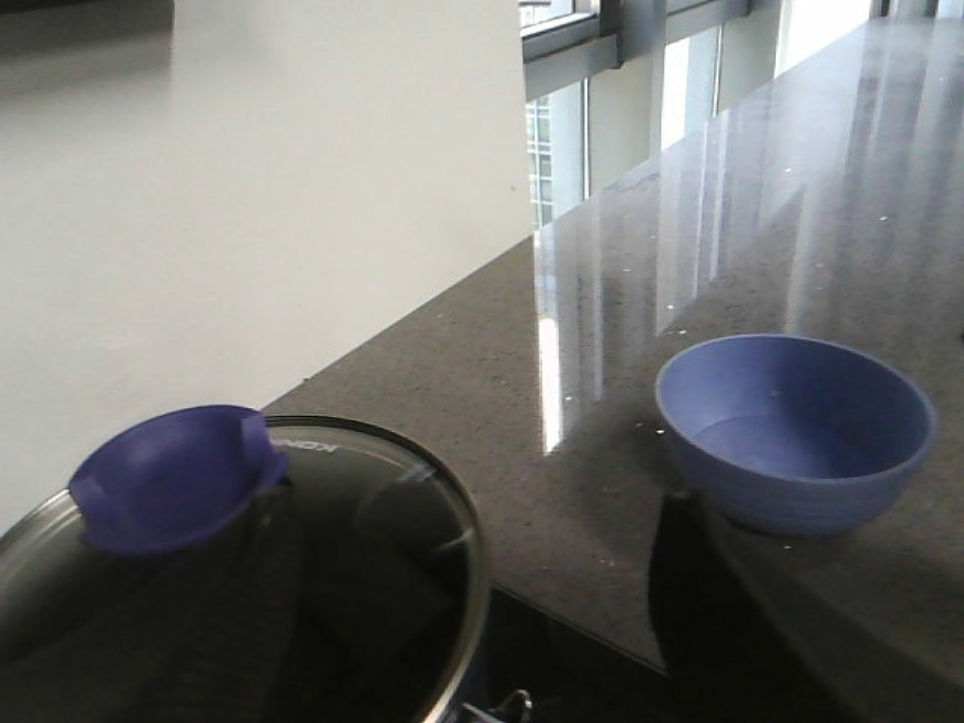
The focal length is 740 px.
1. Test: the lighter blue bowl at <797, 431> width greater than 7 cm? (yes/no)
Yes
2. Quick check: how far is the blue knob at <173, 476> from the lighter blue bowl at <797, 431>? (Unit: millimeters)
Just about 399 mm.
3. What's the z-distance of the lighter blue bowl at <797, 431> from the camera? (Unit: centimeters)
The depth is 49.2 cm.
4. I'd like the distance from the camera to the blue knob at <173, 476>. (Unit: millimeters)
About 235 mm from the camera.
